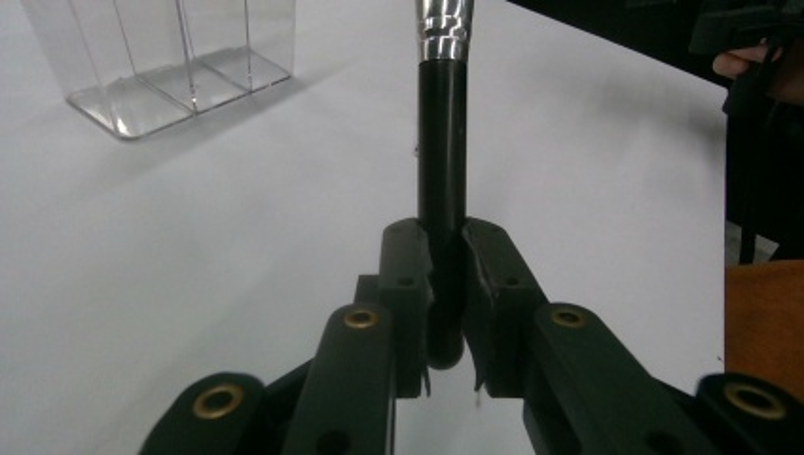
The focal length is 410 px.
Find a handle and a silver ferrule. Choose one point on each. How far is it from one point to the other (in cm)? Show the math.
Handle: pixel (442, 143), depth ≈ 8.6 cm
Silver ferrule: pixel (442, 21), depth ≈ 8.5 cm
Difference across the image ≈ 2.5 cm
Depth difference = 8.6 - 8.5 = 0.1 cm
Straight-line distance = √(difference across the image² + depth difference²) = √(2.5² + 0.1²) = 2.5 cm
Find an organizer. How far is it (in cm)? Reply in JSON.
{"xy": [171, 65], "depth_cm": 21.2}
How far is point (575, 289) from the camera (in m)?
0.21
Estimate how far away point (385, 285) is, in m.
0.07
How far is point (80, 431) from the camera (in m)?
0.13
